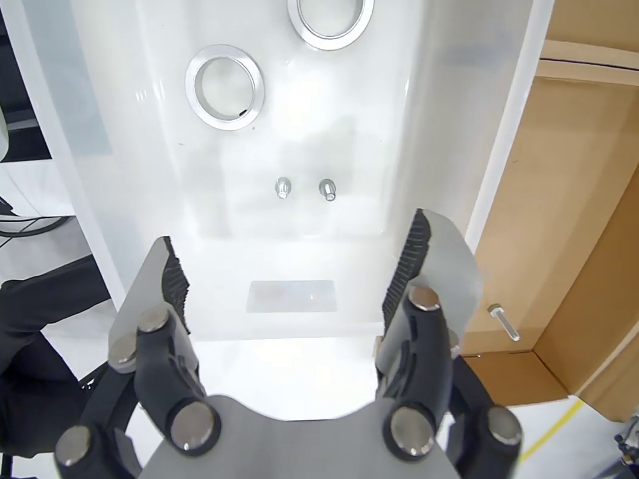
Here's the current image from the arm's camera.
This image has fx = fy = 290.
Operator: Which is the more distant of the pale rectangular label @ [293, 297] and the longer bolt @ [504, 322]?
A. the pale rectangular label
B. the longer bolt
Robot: B
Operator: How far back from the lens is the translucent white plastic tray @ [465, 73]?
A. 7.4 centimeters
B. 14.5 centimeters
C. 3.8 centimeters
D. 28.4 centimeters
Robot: B
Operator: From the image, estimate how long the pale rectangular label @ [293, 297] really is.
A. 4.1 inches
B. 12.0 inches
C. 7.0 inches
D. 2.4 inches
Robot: D
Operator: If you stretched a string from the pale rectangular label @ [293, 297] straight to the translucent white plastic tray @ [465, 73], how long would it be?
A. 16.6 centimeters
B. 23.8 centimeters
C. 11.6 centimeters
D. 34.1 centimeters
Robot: A
